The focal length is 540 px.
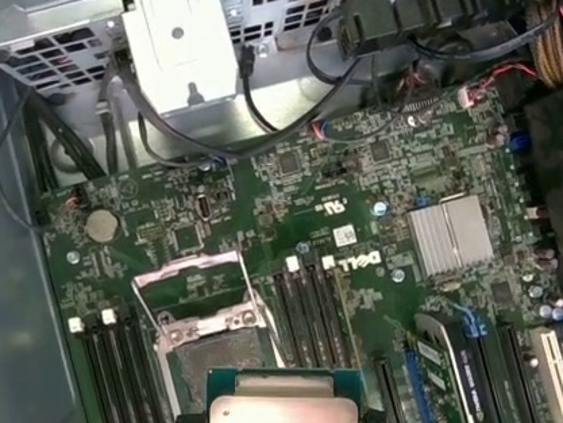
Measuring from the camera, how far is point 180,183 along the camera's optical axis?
1.101 feet

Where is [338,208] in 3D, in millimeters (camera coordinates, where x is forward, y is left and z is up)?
(340, -35, 2)

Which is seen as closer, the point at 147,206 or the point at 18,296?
the point at 18,296

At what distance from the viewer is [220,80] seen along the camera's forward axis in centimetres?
25.8

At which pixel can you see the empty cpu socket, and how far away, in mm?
(205,325), 326 mm

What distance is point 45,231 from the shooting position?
0.327 meters

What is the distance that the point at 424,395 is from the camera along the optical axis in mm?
327

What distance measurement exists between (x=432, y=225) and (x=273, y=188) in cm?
10.1

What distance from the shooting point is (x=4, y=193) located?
0.295 metres

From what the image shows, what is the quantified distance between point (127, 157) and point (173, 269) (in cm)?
8.0

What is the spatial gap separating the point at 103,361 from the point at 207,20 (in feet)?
0.691

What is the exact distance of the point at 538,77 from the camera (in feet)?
1.018

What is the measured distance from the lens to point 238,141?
0.339 m

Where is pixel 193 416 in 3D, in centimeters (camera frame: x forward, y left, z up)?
(14.9, 2.5, -5.8)

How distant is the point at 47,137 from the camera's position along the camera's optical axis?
0.347 meters

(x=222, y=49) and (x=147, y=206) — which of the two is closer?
(x=222, y=49)

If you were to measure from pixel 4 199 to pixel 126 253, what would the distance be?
3.07 inches
